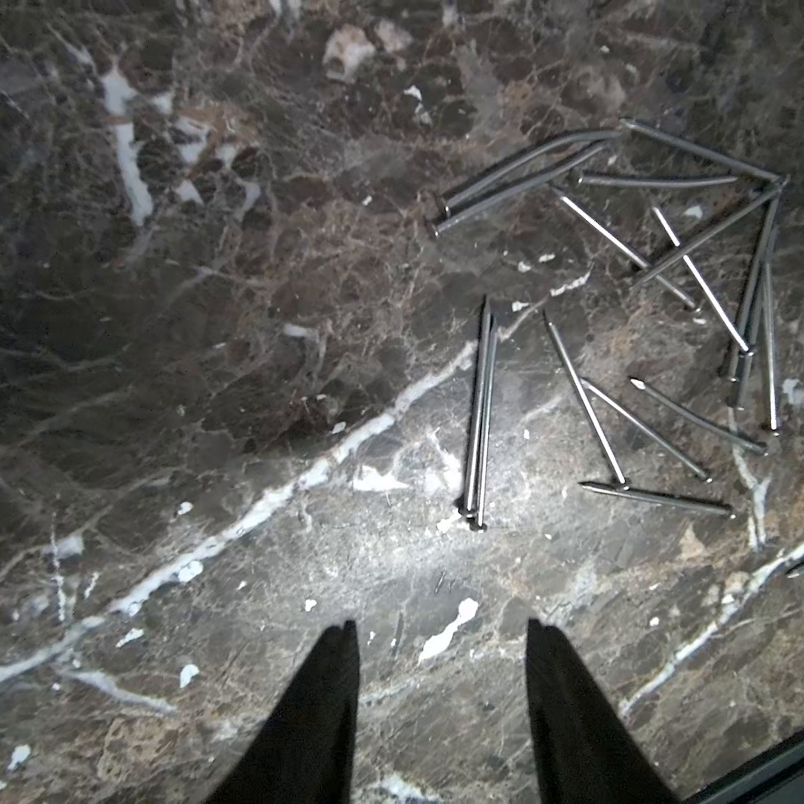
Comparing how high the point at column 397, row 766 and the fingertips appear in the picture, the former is lower.
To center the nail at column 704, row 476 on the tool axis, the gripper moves 0.110 meters to the right and 0.029 meters down.
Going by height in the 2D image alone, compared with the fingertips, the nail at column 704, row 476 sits higher.
